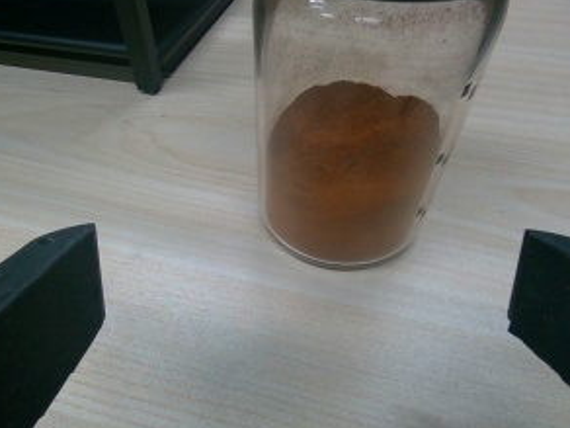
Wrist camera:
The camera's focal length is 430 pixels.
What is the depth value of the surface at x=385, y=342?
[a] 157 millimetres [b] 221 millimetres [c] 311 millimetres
a
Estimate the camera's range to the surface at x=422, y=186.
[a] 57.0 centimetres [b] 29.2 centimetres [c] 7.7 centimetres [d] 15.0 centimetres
d
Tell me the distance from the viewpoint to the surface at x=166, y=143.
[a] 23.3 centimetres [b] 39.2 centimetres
a
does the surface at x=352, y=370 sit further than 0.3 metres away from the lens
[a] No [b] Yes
a
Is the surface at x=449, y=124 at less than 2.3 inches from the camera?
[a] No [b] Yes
a
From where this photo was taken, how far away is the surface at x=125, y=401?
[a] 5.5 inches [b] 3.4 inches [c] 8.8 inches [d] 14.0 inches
a
